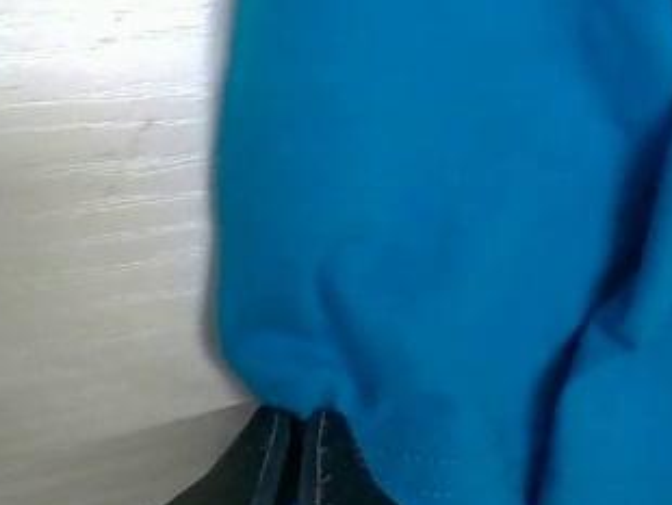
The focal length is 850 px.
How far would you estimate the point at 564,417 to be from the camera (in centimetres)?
17.4

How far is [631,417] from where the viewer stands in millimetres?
183

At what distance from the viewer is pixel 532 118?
0.154 m

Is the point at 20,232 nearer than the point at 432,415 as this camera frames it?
Yes

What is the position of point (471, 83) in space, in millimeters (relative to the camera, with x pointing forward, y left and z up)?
(148, -23, 28)

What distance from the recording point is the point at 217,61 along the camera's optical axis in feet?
0.416

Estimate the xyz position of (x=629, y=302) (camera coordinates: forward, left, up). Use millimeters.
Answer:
(171, -59, -10)

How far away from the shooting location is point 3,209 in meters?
0.119

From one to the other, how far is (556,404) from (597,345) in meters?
0.015

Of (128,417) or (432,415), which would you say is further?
(432,415)

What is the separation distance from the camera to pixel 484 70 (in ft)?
0.486

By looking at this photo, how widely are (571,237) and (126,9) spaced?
9.2cm

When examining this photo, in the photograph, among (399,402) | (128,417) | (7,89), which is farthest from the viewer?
(399,402)

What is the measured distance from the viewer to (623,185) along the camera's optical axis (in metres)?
0.166

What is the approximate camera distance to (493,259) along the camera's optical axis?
6.24 inches

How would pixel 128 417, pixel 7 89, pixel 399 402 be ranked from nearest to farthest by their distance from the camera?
pixel 7 89 < pixel 128 417 < pixel 399 402

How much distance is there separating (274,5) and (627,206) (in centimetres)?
8.2

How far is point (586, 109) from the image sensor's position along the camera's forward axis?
6.23 inches

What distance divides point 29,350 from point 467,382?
81mm

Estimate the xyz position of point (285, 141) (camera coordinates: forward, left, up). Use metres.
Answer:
(0.134, 0.008, 0.017)

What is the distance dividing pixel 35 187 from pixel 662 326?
127mm

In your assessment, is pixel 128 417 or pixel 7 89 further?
pixel 128 417

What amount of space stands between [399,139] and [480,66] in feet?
0.062
